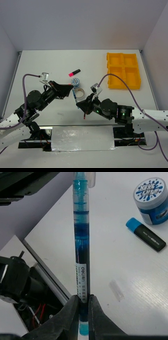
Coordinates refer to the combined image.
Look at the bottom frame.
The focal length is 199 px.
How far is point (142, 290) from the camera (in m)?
0.377
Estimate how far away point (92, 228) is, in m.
0.516
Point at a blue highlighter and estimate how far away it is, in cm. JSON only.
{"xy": [146, 234], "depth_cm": 40.7}
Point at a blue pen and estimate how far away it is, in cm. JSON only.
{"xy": [81, 246], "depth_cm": 12.8}
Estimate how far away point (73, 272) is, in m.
0.483
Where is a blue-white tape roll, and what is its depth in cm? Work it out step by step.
Pixel: (154, 193)
Edge pixels: (146, 180), (160, 223)
Apparent span = sqrt((160 - 146)^2 + (223 - 180)^2) = 45 px
Real span: about 9.2 cm
Distance from the camera = focal length * real span / apparent span = 199 * 9.2 / 45 = 40.7 cm
